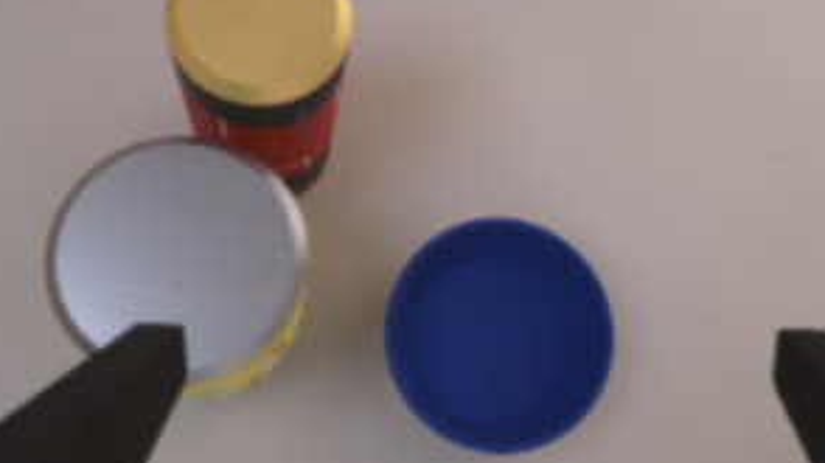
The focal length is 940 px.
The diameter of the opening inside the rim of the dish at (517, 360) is 0.09 m.
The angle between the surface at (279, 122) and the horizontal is 90°.
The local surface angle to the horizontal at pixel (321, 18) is 0°.
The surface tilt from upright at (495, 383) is 90°.
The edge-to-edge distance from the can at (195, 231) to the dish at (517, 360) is 0.03 m.
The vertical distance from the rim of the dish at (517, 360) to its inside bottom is 0.03 m.
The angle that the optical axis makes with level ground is 76°.
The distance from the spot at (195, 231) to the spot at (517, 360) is 0.16 m.
